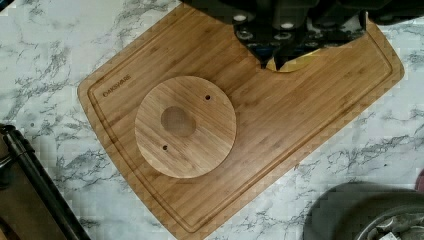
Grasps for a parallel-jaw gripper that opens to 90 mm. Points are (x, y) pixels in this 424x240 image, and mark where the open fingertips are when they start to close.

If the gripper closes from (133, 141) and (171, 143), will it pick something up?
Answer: No

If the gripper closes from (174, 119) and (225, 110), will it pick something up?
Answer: No

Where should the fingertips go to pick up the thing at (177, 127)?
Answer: [[158, 121], [195, 123]]

